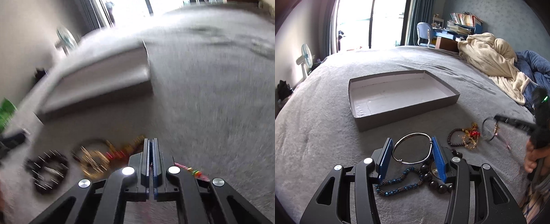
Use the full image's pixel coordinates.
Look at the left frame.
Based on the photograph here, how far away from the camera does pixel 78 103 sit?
25.6 cm

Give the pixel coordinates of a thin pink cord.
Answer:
(187, 168)

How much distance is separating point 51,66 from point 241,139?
2071 mm

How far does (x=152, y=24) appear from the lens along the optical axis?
2.102 feet

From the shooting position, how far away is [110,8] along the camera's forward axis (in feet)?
7.516

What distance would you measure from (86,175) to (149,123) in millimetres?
115

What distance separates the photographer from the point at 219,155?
13.1 centimetres

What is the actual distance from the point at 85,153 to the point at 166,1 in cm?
278.3

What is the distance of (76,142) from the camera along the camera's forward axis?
220 mm

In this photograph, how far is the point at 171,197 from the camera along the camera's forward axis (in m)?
0.066

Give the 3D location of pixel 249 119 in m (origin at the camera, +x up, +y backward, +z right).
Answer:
(-0.011, -0.142, 0.148)

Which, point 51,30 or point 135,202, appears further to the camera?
point 51,30

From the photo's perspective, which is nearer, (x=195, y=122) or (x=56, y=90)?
(x=195, y=122)

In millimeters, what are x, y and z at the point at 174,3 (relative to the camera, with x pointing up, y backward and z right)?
(1991, -1925, 635)

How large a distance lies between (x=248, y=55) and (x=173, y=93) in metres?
0.225

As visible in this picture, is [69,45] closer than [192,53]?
No

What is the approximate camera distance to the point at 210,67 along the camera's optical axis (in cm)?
23.9

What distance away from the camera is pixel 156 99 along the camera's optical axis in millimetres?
226
